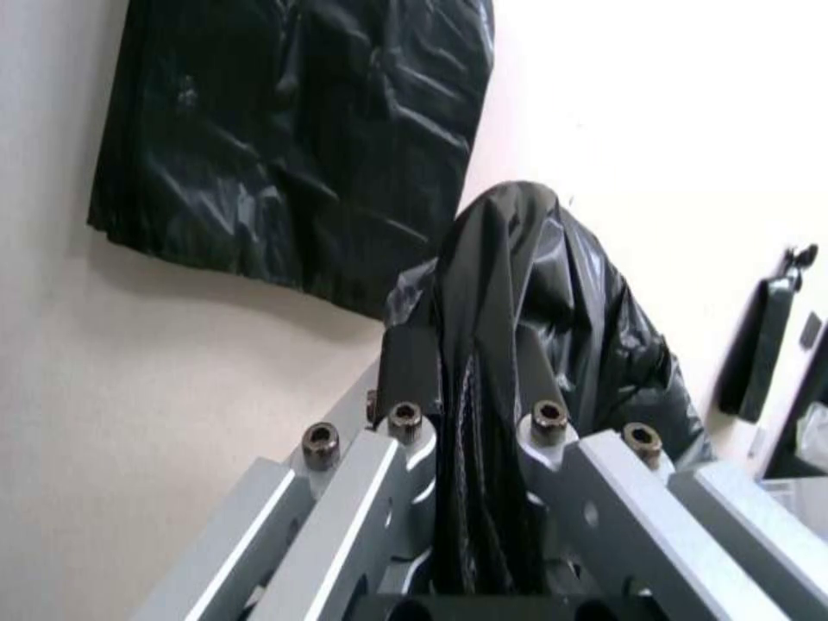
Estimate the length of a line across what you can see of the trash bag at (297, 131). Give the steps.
True size ≈ 31.1 cm
Edge pixels: (112, 95), (467, 165)
Apparent size = √((467 - 112)² + (165 - 95)²) = 362 px
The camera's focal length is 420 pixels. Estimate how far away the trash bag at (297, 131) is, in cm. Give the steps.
Depth = focal length · true size / apparent size = 420 · 31.1 / 362 = 36.1 cm
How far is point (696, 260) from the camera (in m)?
0.914
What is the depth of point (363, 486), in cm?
7.7
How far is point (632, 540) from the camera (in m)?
0.069
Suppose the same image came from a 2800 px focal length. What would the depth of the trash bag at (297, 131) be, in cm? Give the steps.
Depth = focal length · true size / apparent size = 2800 · 31.1 / 362 = 240.6 cm
